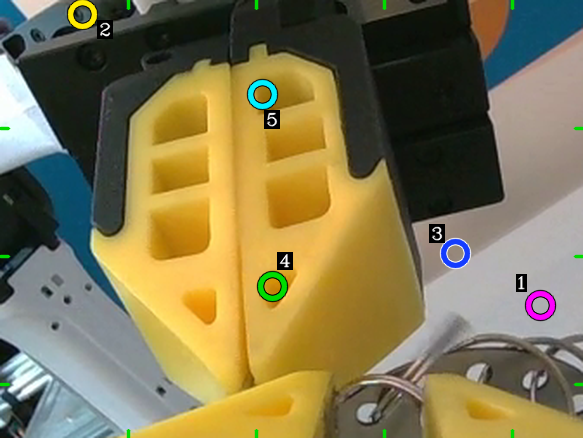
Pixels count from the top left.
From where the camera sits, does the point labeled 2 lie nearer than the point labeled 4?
No

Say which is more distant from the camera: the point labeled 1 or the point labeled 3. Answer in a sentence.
The point labeled 3 lies farther out.

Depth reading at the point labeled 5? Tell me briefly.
Estimated at 12.6 cm.

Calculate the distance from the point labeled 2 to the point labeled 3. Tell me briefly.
roughly 65.8 cm

